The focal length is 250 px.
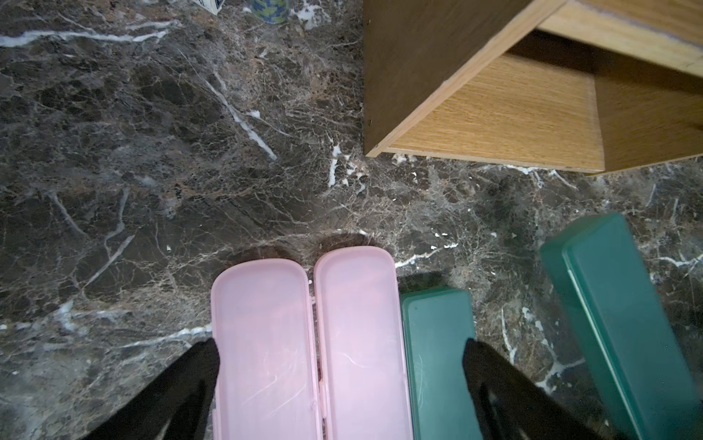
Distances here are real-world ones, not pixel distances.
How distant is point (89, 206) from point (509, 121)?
39.6cm

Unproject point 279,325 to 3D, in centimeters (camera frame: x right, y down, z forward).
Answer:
(-5.2, 8.2, 19.5)

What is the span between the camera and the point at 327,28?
25.2cm

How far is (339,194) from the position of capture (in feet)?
0.780

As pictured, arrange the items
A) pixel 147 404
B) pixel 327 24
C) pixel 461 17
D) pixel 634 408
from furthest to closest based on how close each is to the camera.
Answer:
pixel 327 24, pixel 634 408, pixel 461 17, pixel 147 404

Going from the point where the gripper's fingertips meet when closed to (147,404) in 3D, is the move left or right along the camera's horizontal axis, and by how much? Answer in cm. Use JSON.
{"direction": "left", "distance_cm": 5.1}

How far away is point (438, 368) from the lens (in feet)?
0.715

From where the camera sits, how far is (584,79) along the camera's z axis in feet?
1.020

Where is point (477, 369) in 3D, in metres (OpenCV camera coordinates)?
(0.049, 0.055, 0.093)

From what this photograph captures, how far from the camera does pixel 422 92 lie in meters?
0.145

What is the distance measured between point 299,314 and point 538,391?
16.2cm

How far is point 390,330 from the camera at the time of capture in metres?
0.217

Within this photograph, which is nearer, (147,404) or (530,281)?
(147,404)

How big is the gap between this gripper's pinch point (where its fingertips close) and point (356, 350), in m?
0.128

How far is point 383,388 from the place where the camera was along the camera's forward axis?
211 mm

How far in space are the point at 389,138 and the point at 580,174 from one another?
305 mm

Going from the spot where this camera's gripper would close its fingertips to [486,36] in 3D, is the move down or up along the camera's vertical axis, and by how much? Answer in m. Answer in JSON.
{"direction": "up", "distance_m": 0.118}

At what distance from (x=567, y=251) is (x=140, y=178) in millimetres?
332

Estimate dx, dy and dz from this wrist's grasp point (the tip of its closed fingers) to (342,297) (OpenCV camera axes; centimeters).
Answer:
(-0.3, 1.5, 11.3)

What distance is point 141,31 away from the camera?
207mm

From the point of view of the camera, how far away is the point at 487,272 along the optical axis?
10.72 inches

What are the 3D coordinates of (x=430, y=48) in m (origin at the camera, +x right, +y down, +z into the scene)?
(0.048, -0.087, 0.139)

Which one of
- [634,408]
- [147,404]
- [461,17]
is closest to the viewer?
[147,404]

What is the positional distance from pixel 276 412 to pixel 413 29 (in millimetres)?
276

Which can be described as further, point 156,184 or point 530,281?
point 530,281

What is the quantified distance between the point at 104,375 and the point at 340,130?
26.0 cm

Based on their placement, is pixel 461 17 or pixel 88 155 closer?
pixel 461 17
